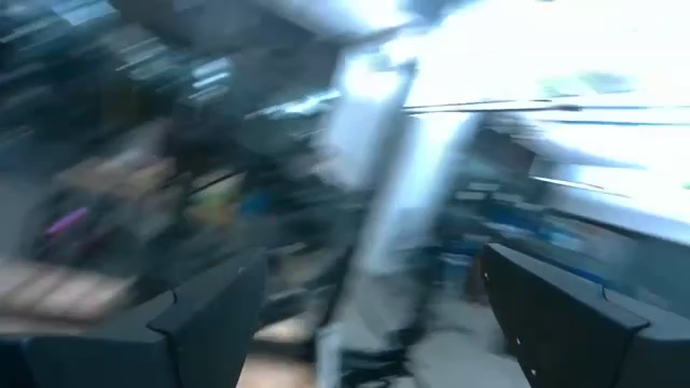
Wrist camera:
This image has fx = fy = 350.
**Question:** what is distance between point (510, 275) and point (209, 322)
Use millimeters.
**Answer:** It comes to 73 mm.

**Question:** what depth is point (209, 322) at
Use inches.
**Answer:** I'd estimate 2.8 in.

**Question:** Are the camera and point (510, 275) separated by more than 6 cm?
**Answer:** Yes

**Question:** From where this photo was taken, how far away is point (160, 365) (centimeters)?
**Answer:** It's roughly 5.5 cm from the lens.

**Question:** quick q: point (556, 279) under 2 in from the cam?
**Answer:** No

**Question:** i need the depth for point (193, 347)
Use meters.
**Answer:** I'd say 0.065 m.

